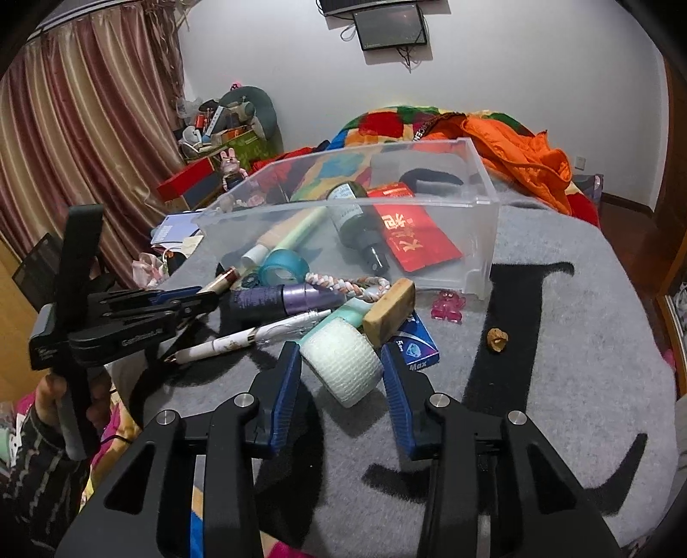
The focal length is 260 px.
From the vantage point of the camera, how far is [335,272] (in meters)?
0.21

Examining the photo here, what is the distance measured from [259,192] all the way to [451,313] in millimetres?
265

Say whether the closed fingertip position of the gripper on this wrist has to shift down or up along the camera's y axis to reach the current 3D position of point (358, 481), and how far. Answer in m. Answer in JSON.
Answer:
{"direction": "down", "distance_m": 0.058}

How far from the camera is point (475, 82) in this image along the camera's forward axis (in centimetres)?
108.5

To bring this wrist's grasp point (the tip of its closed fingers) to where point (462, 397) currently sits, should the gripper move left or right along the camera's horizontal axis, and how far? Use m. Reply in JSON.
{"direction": "right", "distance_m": 0.066}

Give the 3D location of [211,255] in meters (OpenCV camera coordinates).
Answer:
(-0.161, -0.038, 0.309)

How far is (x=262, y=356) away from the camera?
0.17 m

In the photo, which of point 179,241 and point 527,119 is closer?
point 179,241

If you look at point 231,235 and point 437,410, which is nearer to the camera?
point 437,410

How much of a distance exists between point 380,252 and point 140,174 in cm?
198.4

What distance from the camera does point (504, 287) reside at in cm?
16.8

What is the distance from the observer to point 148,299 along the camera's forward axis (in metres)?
0.20

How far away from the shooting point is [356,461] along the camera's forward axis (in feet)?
0.36

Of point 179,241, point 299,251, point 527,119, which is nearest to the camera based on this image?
point 299,251

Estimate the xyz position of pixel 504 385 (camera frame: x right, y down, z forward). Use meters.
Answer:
(0.094, 0.056, 0.120)

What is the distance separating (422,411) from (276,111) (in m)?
2.11

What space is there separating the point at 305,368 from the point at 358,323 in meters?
0.04

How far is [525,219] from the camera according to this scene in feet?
0.69

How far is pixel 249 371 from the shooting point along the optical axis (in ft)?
0.55

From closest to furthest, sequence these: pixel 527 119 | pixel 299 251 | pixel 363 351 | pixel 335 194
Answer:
pixel 363 351, pixel 299 251, pixel 335 194, pixel 527 119

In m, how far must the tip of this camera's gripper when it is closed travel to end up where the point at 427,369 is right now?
0.05

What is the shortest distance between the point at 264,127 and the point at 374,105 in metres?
0.78

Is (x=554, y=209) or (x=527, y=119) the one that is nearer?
(x=554, y=209)

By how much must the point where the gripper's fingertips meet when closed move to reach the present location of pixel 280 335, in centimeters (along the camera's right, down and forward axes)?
(-4.2, -0.1, 5.6)

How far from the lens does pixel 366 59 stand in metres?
1.21

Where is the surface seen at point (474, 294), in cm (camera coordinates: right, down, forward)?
(9.9, 0.7, 17.4)

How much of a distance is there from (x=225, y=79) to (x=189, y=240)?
1.65 meters
